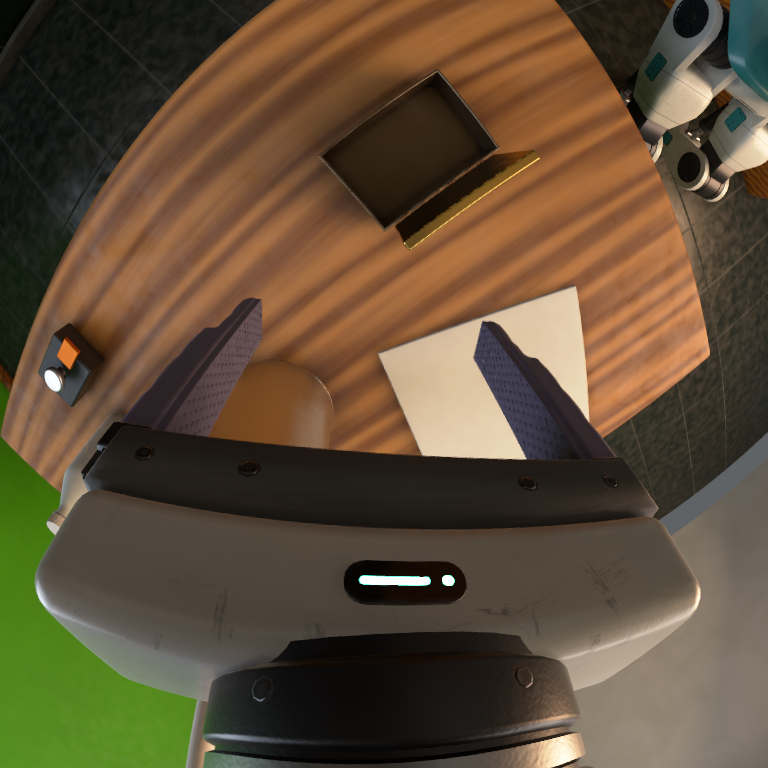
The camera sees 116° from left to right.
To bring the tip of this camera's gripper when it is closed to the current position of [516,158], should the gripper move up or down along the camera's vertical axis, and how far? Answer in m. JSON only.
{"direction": "up", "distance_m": 0.117}

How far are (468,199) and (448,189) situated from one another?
69 millimetres

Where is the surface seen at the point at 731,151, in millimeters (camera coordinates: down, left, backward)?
(-518, -774, -474)

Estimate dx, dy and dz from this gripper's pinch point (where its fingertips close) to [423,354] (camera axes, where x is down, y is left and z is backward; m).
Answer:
(-0.002, -0.051, -0.215)

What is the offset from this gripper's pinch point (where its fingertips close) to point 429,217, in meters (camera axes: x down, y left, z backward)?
(-0.080, -0.037, -0.029)

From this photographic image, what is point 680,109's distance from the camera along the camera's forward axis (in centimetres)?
43.2

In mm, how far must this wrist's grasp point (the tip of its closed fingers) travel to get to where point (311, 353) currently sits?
228

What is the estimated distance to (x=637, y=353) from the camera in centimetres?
43.4

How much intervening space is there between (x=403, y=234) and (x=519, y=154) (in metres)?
0.100

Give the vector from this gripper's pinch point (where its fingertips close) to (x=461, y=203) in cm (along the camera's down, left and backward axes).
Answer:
(-8.3, -5.6, -1.2)

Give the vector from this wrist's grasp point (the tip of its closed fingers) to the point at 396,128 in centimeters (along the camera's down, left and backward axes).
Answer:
(-20.8, -1.8, -9.4)

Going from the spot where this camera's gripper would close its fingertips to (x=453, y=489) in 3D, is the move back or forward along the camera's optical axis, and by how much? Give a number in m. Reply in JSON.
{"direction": "back", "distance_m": 0.133}

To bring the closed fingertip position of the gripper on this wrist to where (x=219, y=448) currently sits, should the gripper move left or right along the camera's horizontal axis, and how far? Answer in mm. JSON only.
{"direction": "left", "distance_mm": 28}

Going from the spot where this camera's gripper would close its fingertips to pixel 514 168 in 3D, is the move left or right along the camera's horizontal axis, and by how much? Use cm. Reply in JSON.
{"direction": "right", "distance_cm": 9.0}

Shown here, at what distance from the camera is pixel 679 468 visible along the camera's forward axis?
5.627ft

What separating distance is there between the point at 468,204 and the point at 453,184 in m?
0.077

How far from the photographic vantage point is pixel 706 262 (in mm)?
1108

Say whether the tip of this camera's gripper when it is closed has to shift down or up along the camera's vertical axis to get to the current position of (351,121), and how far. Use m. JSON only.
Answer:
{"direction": "up", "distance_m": 0.216}

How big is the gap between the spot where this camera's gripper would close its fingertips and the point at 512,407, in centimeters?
8.8

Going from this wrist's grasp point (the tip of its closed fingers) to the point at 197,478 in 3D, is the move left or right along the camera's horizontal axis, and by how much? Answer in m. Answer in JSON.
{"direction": "left", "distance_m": 0.029}
